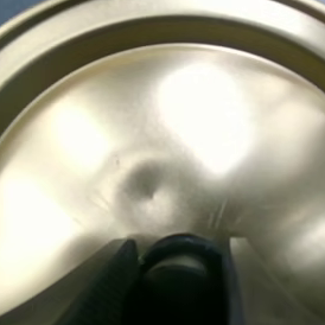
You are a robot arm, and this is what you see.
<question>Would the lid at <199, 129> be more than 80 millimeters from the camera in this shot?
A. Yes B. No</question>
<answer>A. Yes</answer>
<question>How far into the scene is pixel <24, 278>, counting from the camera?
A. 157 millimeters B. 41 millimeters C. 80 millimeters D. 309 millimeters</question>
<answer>A. 157 millimeters</answer>
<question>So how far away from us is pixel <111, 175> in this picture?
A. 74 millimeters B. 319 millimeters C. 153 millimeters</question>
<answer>C. 153 millimeters</answer>
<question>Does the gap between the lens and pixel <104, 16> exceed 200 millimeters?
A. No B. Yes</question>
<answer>A. No</answer>
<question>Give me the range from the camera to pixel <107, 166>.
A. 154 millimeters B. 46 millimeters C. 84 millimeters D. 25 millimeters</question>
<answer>A. 154 millimeters</answer>
